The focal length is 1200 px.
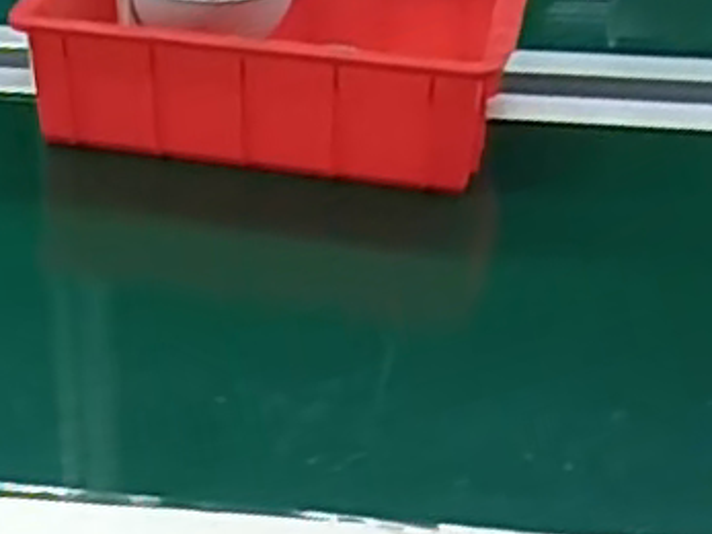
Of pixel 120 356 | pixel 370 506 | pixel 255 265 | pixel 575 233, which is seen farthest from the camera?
pixel 575 233

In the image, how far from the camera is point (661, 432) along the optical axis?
20.81 inches

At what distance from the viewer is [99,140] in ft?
2.413

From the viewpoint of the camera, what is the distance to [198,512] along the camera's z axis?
472mm

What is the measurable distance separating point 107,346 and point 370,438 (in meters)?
0.147

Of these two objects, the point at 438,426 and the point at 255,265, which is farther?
the point at 255,265

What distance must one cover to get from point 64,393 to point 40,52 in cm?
26.1

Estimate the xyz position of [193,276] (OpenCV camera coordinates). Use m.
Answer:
(-0.091, 0.005, 0.671)

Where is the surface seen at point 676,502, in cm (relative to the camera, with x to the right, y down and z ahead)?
(13.0, 9.6, 50.1)

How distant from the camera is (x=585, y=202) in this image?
0.913 meters

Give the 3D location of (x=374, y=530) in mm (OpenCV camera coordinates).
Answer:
(7, 103, 467)

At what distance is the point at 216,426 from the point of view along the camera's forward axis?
20.51 inches

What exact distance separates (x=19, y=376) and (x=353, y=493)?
17.1cm

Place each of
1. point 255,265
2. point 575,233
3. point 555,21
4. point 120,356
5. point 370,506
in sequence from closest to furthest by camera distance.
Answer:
point 370,506
point 120,356
point 255,265
point 575,233
point 555,21

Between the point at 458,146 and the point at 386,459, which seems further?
the point at 458,146

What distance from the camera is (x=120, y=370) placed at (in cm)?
55.7

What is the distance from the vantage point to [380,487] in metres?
0.491

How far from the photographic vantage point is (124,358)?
569 millimetres

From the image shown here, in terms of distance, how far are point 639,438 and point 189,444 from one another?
0.193 m

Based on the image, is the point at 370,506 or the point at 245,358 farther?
the point at 245,358

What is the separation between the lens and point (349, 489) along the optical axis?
490 millimetres

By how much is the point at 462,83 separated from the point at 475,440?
9.43 inches

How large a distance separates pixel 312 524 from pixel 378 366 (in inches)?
4.94
